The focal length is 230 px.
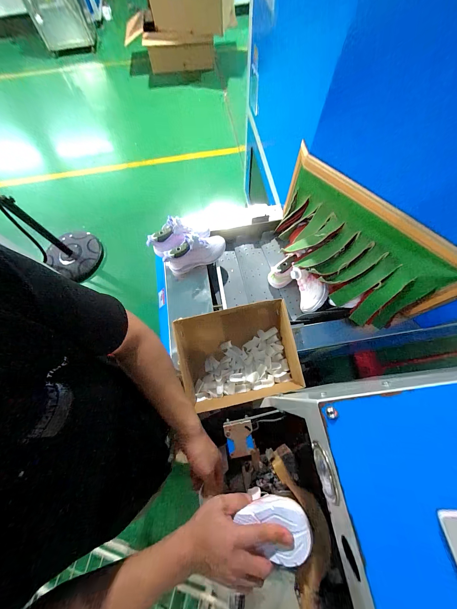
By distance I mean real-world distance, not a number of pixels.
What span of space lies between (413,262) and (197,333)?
63.7 cm

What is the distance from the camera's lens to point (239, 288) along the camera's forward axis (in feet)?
2.896

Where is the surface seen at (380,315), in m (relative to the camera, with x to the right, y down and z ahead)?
(0.483, 0.034, 0.724)

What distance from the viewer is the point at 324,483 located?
0.248m

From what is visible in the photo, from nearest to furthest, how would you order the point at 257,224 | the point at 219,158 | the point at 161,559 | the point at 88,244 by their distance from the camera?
1. the point at 161,559
2. the point at 257,224
3. the point at 88,244
4. the point at 219,158

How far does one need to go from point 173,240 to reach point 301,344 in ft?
1.817

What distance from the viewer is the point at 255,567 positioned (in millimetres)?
332

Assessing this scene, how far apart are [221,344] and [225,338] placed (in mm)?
25

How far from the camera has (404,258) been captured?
2.035 ft

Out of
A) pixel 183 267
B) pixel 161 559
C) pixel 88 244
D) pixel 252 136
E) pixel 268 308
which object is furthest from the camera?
pixel 88 244

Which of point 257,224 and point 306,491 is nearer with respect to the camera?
point 306,491

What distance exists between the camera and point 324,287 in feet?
2.414

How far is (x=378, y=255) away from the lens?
0.658m

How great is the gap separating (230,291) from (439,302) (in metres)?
0.631

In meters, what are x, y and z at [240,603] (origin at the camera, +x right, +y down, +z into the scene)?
(0.041, 1.070, 0.815)

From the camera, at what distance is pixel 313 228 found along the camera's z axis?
74.6 cm

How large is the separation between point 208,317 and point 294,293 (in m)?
0.337

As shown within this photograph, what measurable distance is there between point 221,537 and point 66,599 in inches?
8.40

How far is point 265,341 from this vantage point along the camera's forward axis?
2.371 feet

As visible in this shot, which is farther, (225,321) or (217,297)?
(217,297)

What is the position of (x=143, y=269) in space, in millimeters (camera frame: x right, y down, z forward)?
(-895, -374, 2403)

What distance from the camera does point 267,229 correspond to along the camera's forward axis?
36.22 inches
